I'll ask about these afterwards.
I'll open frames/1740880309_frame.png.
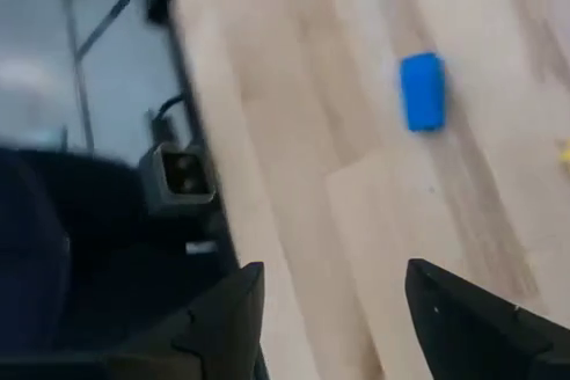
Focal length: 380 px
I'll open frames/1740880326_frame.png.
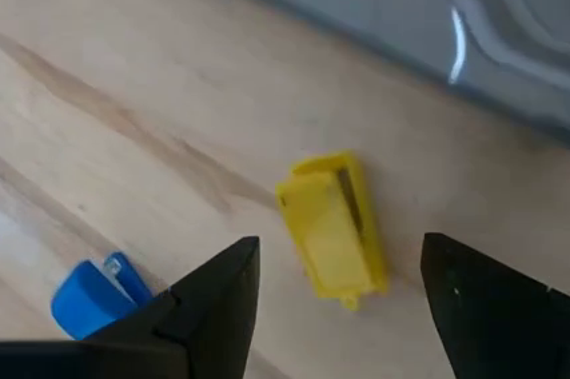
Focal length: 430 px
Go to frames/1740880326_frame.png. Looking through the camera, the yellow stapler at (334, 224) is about 0.104 m away.
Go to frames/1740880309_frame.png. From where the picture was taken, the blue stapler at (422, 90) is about 0.190 m away.
